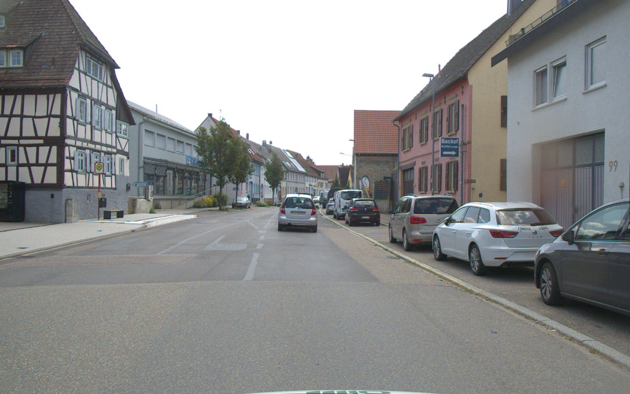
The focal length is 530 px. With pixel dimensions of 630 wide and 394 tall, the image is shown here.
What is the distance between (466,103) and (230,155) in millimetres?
32005

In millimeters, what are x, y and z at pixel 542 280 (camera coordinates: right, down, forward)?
(3485, 1301, 8316)

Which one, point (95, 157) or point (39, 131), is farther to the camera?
point (95, 157)

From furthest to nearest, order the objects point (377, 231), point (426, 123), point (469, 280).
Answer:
1. point (426, 123)
2. point (377, 231)
3. point (469, 280)

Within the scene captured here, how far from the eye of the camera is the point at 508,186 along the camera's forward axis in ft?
71.8

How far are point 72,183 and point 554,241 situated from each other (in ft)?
82.8

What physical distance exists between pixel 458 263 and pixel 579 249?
5443 mm

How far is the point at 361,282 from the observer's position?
9518 millimetres

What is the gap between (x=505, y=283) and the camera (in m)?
9.65

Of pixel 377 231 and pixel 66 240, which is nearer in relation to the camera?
pixel 66 240

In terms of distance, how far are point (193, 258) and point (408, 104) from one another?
31096 millimetres

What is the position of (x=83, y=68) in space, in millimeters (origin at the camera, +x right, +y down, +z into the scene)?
(-12732, -6398, 28474)

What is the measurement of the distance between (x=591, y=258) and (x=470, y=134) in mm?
21016

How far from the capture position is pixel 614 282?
6394mm

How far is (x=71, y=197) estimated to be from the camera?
89.6ft

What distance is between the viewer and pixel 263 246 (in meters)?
15.8

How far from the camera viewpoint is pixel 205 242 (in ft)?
56.6

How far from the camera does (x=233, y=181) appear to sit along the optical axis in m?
63.5

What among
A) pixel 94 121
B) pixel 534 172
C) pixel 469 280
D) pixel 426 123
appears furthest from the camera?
pixel 426 123

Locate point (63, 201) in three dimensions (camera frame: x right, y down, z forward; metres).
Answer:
(-12.84, 0.36, 26.48)

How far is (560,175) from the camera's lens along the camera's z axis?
18.5 meters

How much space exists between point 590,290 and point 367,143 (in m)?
64.8

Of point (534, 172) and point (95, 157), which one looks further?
point (95, 157)
